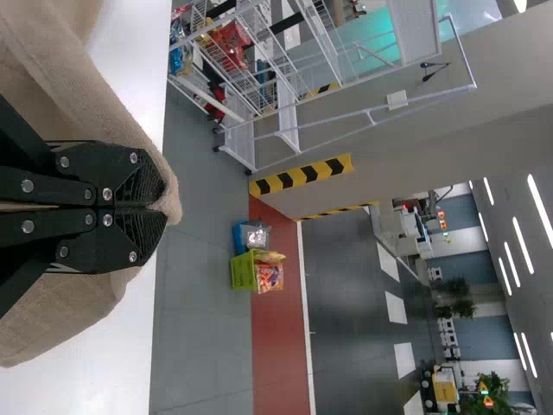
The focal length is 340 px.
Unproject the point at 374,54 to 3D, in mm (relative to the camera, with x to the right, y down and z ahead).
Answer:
(530, -850, 1906)

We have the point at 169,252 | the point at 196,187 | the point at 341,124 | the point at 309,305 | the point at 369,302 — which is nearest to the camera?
the point at 169,252

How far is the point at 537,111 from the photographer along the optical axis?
182.8cm

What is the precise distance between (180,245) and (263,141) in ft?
3.843

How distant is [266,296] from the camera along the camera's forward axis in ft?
8.085

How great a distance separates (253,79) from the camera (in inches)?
89.84

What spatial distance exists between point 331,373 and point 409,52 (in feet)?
9.174

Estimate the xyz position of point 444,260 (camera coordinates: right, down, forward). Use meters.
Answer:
(6.267, 2.115, 12.939)

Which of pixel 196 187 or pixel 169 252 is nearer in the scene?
pixel 169 252

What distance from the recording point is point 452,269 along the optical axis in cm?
1277.1

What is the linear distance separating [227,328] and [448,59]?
2.136 m

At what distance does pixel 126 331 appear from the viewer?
19.95 inches

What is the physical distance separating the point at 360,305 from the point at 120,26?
4.519 m

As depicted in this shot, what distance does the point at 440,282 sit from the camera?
12.862 m

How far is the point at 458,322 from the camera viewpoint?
1231.4 cm

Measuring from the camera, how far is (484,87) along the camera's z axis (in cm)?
196.8

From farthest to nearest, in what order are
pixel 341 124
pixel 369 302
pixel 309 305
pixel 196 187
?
pixel 369 302 → pixel 309 305 → pixel 341 124 → pixel 196 187

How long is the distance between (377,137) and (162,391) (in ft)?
6.079

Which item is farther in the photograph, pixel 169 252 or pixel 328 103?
pixel 328 103

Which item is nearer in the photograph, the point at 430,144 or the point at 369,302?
the point at 430,144

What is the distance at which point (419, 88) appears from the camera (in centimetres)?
217.0

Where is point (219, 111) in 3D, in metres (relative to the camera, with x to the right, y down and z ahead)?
(-0.392, -0.599, 2.175)

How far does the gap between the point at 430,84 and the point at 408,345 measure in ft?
20.636
